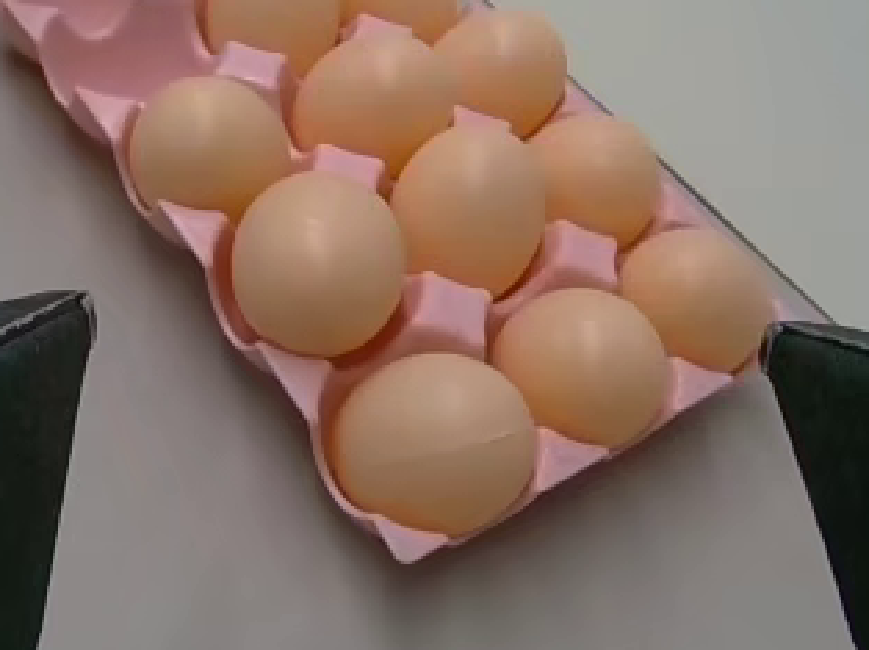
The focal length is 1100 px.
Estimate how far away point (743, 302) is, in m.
0.28
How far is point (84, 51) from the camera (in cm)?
31.4
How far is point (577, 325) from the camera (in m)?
0.25
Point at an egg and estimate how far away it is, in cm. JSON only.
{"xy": [433, 441], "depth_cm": 22.3}
